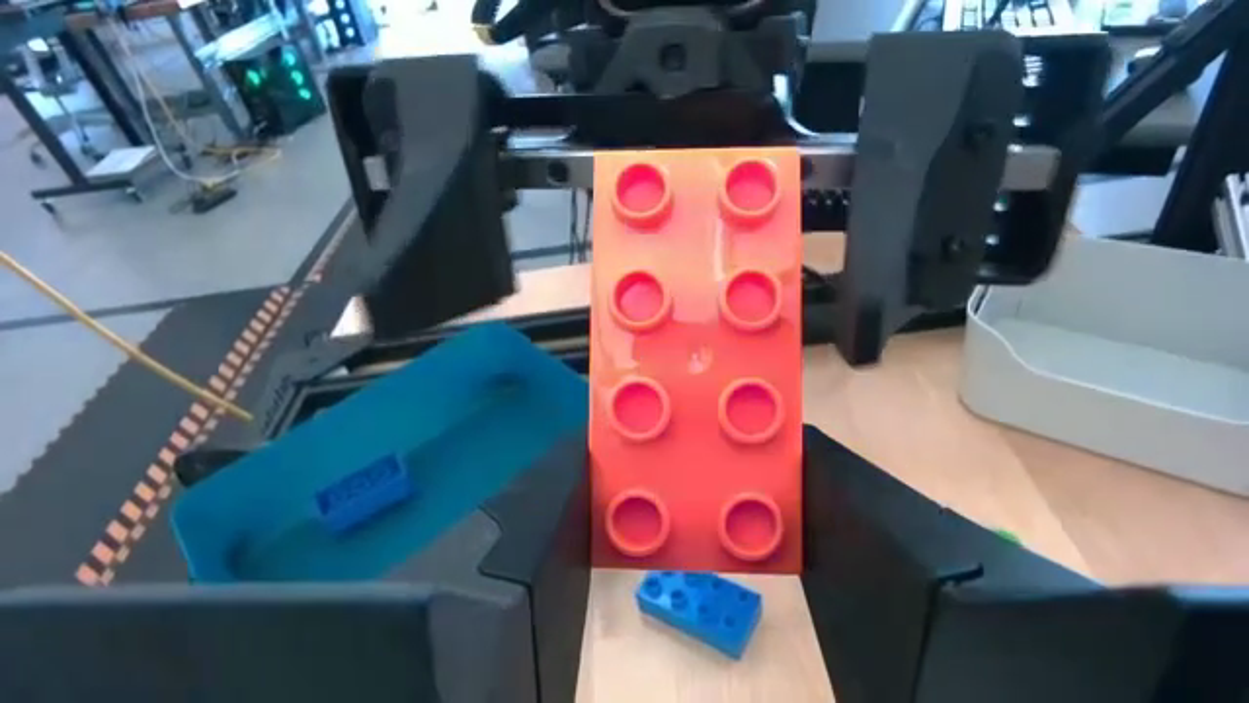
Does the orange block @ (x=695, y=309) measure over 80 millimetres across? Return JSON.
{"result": false}

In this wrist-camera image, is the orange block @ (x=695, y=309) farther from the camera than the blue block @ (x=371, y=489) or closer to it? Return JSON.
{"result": "closer"}

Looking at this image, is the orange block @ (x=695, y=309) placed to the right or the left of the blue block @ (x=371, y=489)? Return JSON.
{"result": "right"}

